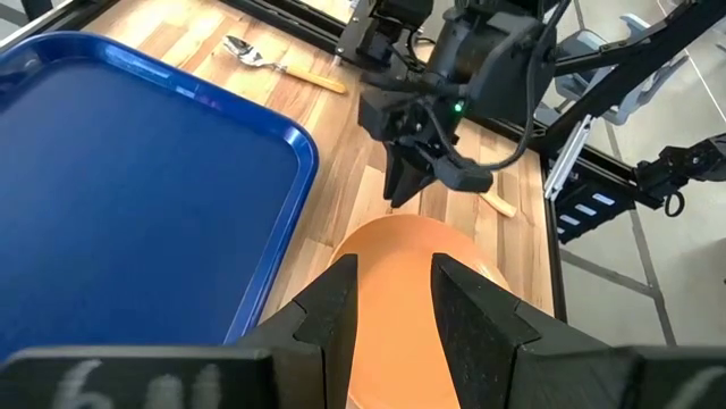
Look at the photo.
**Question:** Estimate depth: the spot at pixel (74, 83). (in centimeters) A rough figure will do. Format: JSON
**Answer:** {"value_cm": 43}

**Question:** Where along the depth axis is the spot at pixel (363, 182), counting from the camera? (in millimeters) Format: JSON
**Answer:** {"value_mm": 515}

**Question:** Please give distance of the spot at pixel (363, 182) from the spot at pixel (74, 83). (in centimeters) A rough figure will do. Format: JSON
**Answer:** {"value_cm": 37}

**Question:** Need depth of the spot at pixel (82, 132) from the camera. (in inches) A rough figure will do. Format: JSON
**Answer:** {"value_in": 16}

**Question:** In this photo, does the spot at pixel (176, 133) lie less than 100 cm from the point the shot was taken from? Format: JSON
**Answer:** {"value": true}

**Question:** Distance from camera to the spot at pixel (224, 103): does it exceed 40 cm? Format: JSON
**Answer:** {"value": true}

